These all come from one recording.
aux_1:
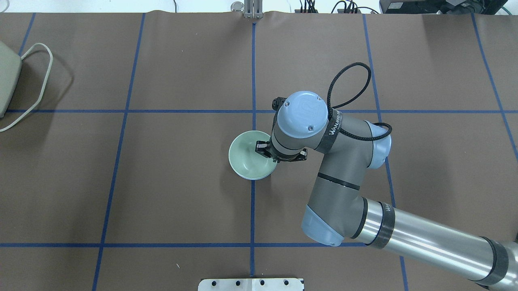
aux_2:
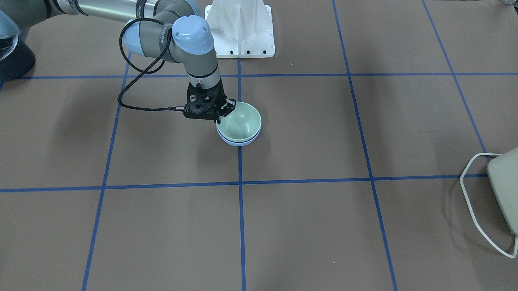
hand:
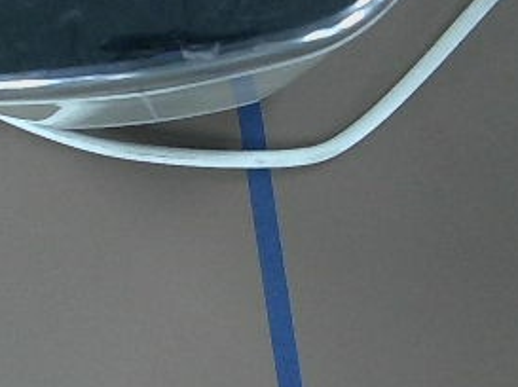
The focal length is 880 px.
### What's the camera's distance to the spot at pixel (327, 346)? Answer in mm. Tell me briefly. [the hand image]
It's 385mm away.

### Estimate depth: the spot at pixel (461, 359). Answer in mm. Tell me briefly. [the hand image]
About 389mm.

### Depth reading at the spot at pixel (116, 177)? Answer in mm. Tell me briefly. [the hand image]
I'd say 375mm.

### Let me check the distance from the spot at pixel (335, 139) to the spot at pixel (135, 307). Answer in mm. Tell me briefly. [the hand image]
111mm

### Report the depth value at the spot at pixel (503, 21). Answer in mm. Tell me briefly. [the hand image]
Somewhere near 386mm.

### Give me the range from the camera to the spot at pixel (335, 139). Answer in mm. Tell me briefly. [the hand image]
It's about 380mm away.

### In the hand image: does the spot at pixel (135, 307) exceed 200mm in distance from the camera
yes

